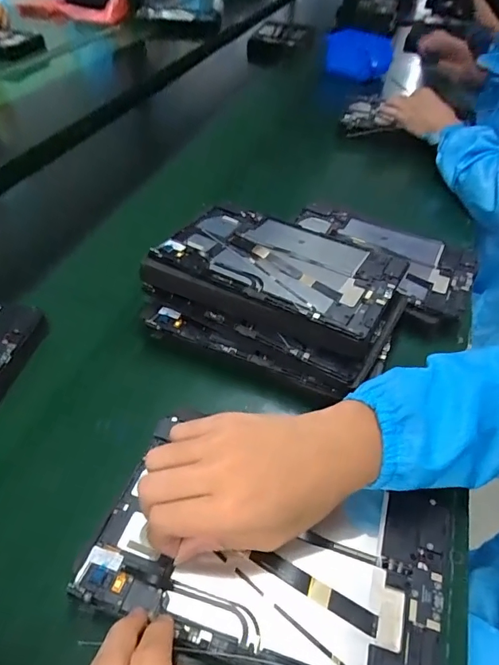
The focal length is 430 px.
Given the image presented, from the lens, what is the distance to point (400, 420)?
0.295 m

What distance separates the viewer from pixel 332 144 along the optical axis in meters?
0.899

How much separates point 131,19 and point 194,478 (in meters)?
1.526

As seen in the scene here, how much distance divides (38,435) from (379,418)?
0.963 ft

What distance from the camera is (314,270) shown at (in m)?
0.457

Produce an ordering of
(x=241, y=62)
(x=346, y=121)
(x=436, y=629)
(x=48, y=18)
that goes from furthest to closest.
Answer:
(x=48, y=18) → (x=241, y=62) → (x=346, y=121) → (x=436, y=629)

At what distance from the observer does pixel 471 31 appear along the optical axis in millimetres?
1294

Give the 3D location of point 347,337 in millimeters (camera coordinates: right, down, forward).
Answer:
(88, 6, 384)

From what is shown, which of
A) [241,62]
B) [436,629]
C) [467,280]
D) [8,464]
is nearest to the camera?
[436,629]

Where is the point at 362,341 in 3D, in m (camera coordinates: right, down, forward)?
(0.100, 0.010, 0.380)

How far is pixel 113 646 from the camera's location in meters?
0.220

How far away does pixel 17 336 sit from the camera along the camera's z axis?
439mm

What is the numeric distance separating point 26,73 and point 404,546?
134.8 centimetres

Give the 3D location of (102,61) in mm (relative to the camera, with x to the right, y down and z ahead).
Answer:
(-457, -836, 1448)

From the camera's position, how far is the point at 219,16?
4.436 feet

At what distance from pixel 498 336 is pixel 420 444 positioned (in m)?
0.678

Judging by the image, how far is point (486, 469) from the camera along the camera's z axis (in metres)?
0.330

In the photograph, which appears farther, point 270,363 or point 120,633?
point 270,363

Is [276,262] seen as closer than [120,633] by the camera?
No

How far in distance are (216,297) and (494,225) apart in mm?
484

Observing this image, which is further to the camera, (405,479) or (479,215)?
(479,215)

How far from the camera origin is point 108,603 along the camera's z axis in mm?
269

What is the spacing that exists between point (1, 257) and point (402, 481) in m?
0.490
